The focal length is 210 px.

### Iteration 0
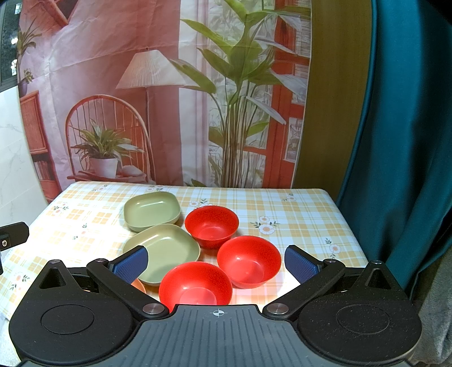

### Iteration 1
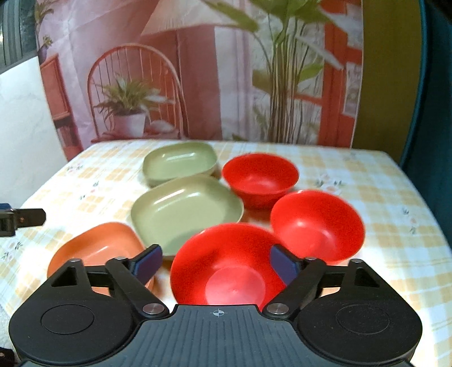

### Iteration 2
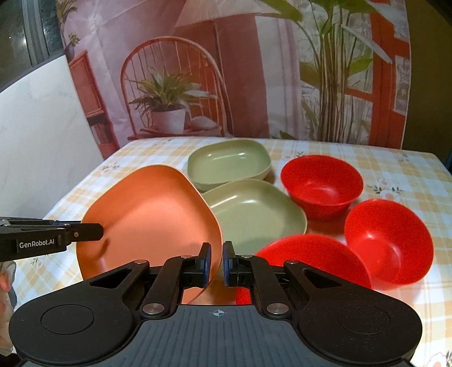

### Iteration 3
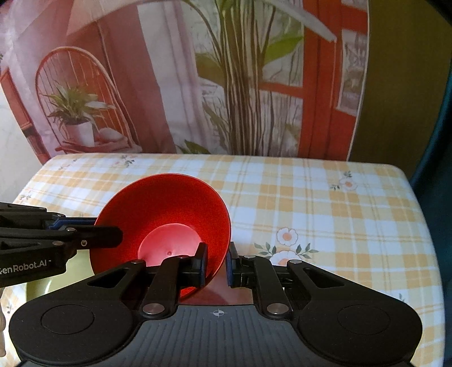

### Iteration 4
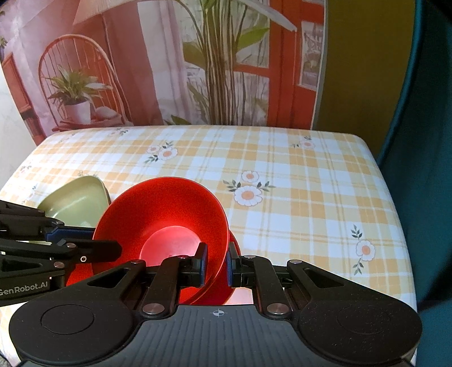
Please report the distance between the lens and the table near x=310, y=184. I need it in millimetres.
305 millimeters
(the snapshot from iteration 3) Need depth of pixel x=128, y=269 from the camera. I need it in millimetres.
78 millimeters
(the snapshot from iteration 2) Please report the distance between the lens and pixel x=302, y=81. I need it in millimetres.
444 millimeters
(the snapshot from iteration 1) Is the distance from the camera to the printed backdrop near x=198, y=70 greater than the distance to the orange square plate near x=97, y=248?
yes
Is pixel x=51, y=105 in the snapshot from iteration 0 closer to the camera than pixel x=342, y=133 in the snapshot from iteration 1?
no
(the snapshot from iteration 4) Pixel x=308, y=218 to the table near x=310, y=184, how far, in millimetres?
67 millimeters
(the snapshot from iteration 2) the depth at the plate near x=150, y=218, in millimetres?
204 millimeters
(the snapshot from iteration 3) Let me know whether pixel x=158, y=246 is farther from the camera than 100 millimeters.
yes
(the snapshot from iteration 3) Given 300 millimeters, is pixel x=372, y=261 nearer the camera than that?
yes
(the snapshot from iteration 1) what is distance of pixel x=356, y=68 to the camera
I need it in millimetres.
384 millimeters
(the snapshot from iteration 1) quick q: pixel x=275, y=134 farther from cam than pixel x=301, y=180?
yes
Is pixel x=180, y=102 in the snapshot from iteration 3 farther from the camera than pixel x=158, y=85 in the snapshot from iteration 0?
no
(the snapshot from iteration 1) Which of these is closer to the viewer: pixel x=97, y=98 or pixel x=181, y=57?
pixel x=181, y=57
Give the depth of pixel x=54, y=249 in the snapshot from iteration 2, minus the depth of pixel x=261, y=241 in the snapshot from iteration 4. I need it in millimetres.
-124 millimeters
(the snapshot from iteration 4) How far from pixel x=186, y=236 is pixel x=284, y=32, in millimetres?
415 millimeters
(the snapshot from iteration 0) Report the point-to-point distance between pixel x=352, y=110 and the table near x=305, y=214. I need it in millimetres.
437 millimeters
